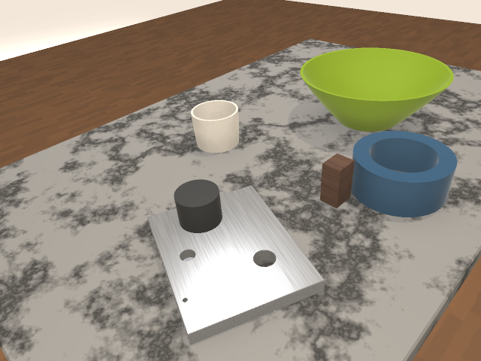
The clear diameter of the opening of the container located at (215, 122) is 63 mm.
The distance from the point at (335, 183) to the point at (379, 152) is 96 mm.
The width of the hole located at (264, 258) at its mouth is 23 mm.
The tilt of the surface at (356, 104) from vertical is 34°.
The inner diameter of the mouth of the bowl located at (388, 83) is 209 mm.
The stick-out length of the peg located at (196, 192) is 36 mm.
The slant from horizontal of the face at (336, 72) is 52°.
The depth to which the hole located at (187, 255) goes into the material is 12 mm.
